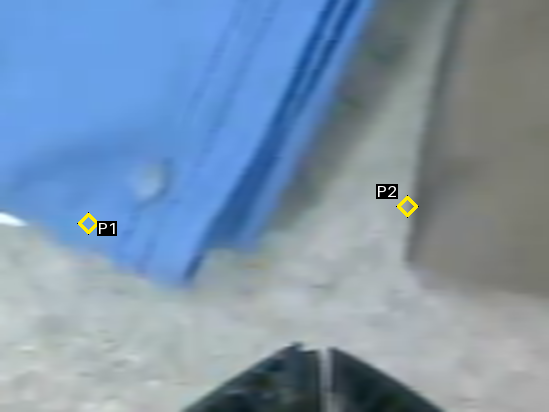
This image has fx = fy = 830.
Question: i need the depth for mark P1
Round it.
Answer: About 22 cm from the camera.

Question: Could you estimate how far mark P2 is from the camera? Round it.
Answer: Somewhere near 23 cm.

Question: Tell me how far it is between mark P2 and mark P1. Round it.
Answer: Estimated: 9 cm.

